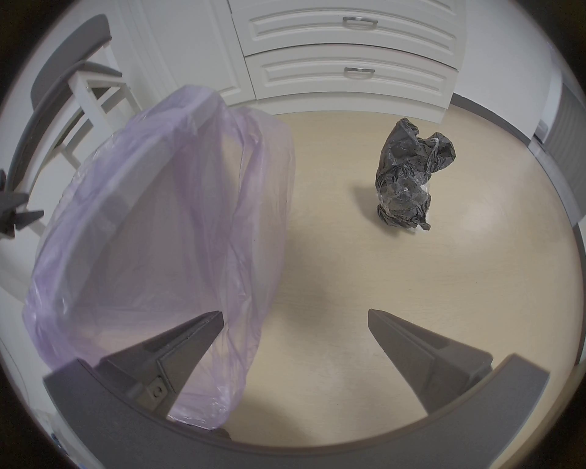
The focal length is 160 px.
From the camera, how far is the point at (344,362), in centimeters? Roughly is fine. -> 18
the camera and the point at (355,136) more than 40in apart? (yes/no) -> No
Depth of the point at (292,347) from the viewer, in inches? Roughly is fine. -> 8
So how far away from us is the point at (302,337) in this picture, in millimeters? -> 206
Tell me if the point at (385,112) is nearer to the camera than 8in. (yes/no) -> No
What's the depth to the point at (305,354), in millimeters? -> 193
